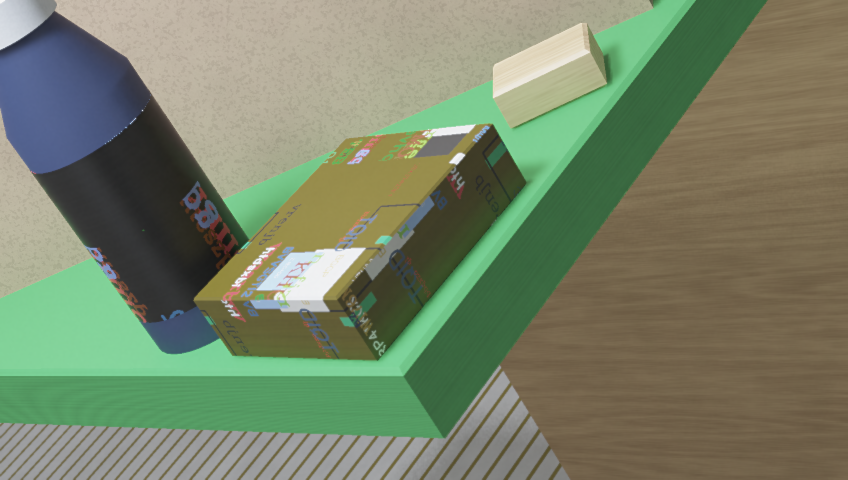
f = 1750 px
Prompt: Seen from the camera, which is farther off, the block seen at (548, 75) or the spot at pixel (652, 441)?
a) the spot at pixel (652, 441)
b) the block seen at (548, 75)
Response: a

Prompt: what is distance of the box seen at (362, 244) to the camera
a) 0.4m
b) 0.5m
Response: b

Prompt: Give me the direct distance from the block seen at (548, 75) to the spot at pixel (803, 241).
a) 0.1m
b) 0.8m
c) 0.5m
d) 0.3m
Response: b

